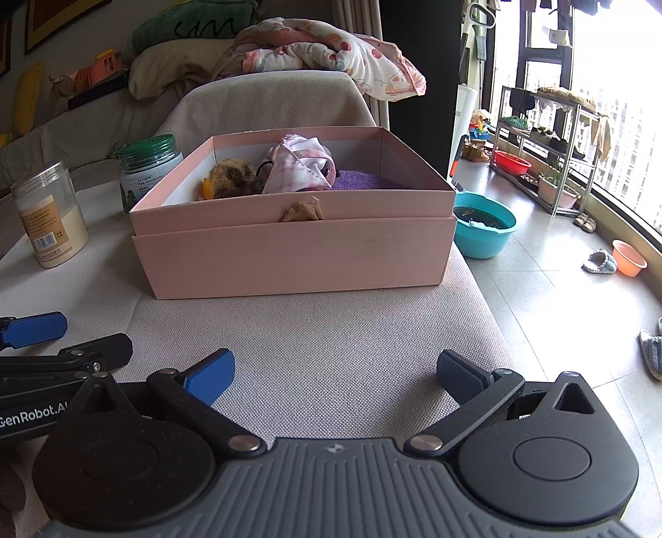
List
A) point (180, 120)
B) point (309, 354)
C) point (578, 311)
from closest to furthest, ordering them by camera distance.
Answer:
1. point (309, 354)
2. point (180, 120)
3. point (578, 311)

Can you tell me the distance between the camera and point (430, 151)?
0.938 metres

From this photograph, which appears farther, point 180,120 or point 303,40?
point 303,40

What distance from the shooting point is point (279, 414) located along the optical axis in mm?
131

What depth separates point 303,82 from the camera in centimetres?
34.4

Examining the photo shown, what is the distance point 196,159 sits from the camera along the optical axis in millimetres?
253

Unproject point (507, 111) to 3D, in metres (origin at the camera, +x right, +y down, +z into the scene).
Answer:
(1.533, -1.481, 2.147)

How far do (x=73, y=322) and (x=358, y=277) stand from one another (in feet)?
0.702

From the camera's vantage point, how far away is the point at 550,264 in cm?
117.2

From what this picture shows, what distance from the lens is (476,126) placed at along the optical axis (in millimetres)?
2553

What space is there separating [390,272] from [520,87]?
3.182 metres

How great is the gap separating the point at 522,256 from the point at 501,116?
1.624m

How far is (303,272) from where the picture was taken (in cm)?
18.4

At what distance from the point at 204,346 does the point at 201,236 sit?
2.45 inches

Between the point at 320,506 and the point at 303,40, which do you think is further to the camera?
the point at 303,40

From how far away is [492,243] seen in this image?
1.084 m

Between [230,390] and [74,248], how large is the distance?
0.258 meters

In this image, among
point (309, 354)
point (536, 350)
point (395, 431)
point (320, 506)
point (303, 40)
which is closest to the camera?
point (320, 506)

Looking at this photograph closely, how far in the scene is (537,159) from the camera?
2007 mm

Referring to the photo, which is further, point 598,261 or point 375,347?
point 598,261

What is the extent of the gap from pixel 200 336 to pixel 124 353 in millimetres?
48

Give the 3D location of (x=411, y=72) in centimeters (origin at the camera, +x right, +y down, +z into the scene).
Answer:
(16.1, -44.0, 54.1)

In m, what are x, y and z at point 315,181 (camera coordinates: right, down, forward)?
(-0.013, -0.065, 0.199)
